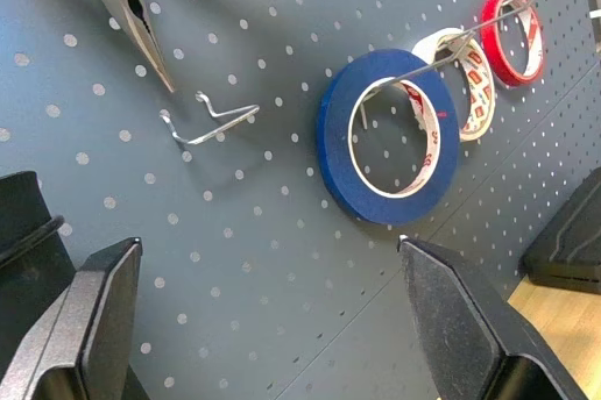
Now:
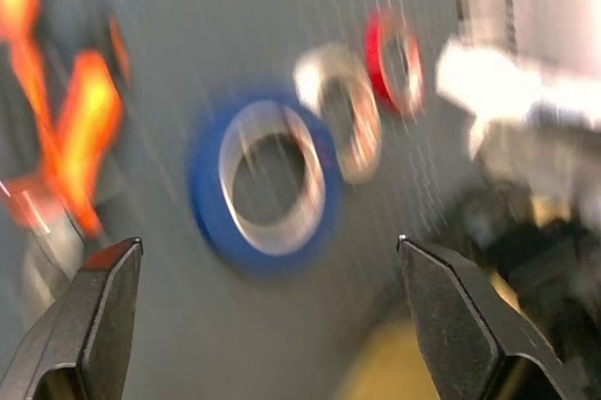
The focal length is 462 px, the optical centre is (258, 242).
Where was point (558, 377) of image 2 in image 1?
on the gripper
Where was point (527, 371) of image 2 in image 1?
on the gripper
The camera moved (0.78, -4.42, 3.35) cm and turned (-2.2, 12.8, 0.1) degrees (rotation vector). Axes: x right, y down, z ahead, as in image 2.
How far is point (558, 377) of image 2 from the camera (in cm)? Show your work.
Same point in image 1: it moves with the camera, so can't triangulate
Depth by eye ≈ 7.6 cm
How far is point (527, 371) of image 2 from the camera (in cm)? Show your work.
Same point in image 1: it moves with the camera, so can't triangulate
Depth by eye ≈ 8.0 cm
